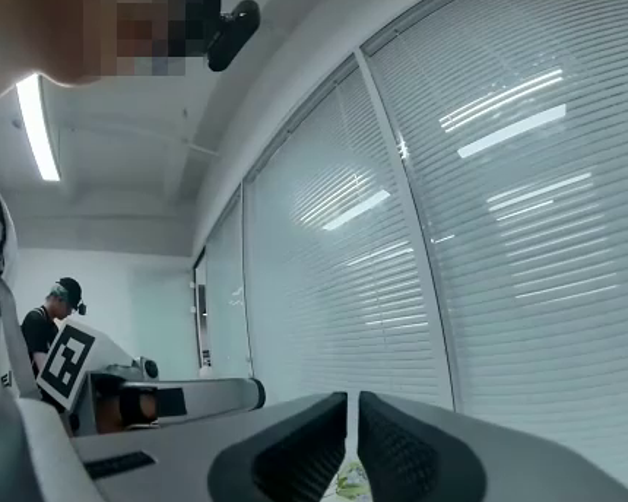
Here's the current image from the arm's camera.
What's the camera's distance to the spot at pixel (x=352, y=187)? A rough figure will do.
29 in

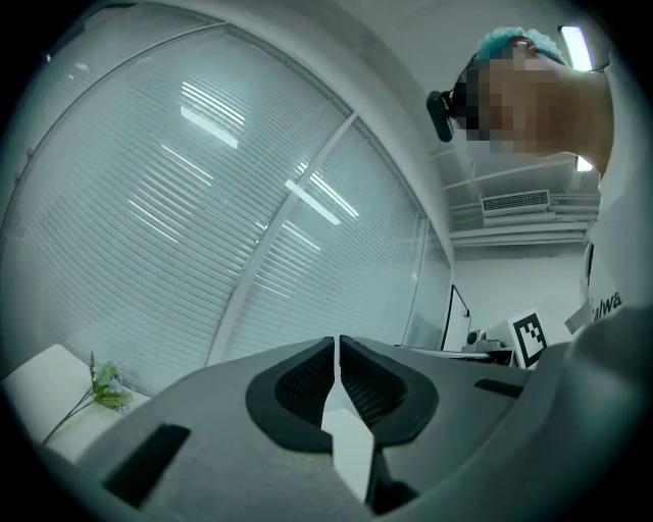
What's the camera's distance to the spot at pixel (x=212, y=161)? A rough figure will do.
14 in

